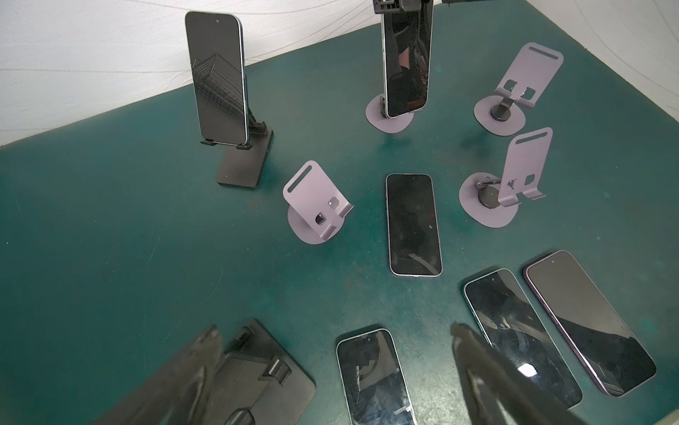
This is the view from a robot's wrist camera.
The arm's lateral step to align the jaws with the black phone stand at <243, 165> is 0.150 m to the left.
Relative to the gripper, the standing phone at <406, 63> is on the right.
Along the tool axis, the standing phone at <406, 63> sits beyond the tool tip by 0.325 m.
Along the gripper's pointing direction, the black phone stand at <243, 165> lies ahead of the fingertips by 0.325 m.
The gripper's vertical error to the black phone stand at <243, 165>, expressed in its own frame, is 0.037 m down.
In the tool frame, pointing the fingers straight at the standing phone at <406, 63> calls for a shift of 0.107 m to the right and 0.104 m up.
